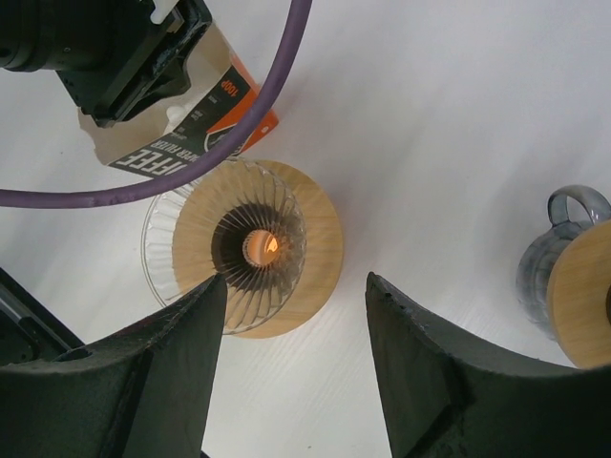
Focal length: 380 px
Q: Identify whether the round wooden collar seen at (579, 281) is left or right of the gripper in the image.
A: right
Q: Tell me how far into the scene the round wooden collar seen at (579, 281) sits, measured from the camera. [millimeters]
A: about 237 mm
